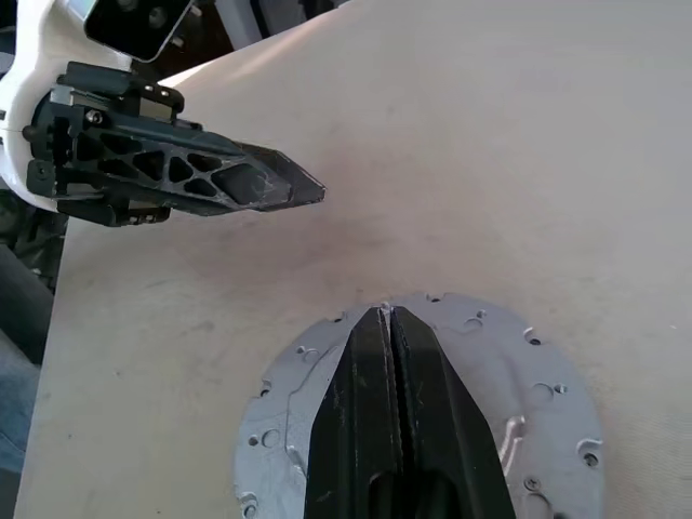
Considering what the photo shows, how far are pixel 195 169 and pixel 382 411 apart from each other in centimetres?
9.7

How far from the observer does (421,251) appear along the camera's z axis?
0.610ft

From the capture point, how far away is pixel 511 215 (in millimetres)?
185

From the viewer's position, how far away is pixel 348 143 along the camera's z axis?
255 mm

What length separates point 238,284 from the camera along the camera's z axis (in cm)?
20.1

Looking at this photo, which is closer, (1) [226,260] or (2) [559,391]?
(2) [559,391]

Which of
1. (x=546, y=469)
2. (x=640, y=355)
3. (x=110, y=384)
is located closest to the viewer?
(x=546, y=469)

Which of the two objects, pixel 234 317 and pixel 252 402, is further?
pixel 234 317

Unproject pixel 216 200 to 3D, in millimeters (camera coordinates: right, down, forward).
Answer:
(-40, -19, 137)

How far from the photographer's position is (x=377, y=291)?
178mm

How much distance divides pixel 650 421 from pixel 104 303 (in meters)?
0.24

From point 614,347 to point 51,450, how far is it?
0.707 feet

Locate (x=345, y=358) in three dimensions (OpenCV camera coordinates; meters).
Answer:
(0.001, 0.018, 0.078)

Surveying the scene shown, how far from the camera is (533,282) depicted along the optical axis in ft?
0.53

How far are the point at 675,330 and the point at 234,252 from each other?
18.0 centimetres

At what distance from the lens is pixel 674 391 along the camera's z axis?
0.12 metres

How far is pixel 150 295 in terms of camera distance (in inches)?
8.45

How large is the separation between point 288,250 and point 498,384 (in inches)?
4.97

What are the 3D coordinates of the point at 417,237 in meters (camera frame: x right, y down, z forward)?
(0.034, -0.010, 0.191)

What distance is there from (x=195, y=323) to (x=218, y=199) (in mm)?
80

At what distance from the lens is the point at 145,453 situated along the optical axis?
0.16 meters

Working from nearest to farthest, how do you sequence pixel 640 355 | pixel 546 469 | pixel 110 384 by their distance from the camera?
pixel 546 469, pixel 640 355, pixel 110 384
